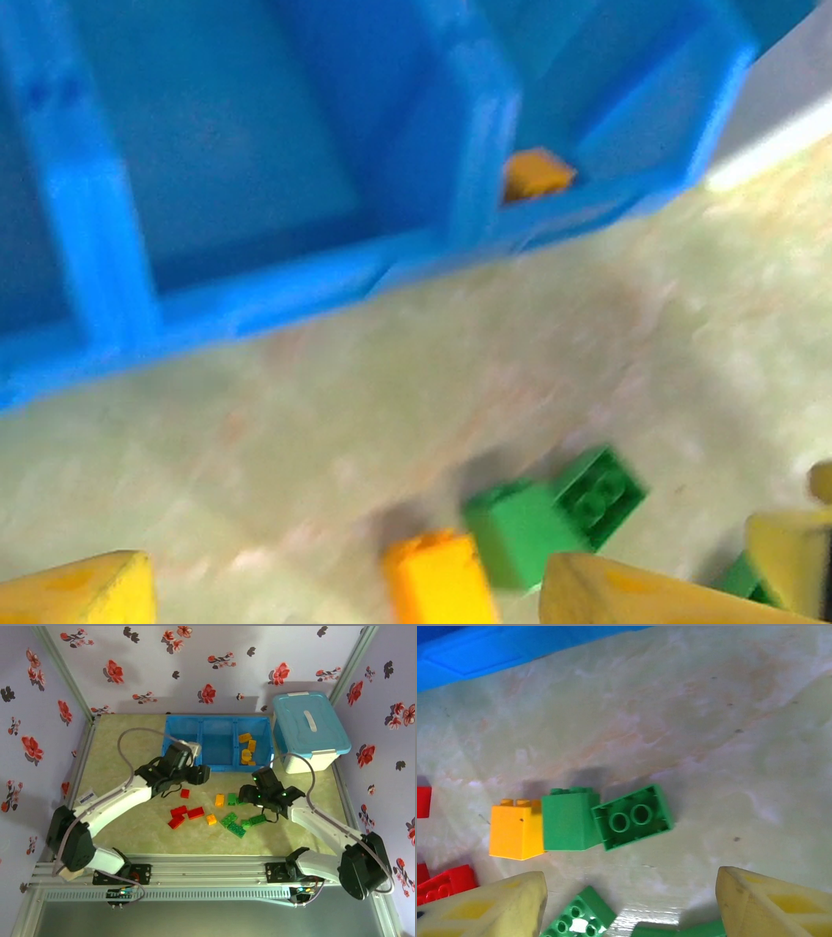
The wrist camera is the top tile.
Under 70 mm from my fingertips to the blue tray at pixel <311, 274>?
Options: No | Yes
No
